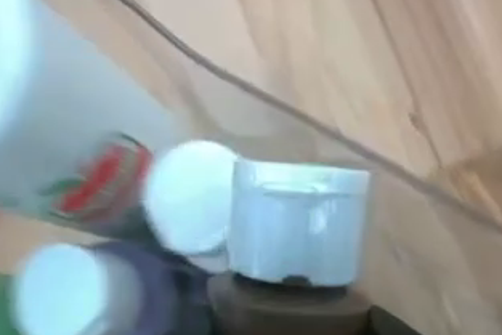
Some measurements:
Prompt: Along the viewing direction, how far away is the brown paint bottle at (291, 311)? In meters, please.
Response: 0.088 meters

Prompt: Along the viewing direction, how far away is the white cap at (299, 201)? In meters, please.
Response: 0.091 meters

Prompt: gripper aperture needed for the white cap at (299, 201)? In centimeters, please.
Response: 2.5 centimeters

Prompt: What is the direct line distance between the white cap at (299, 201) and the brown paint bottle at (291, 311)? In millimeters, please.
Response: 19 millimeters

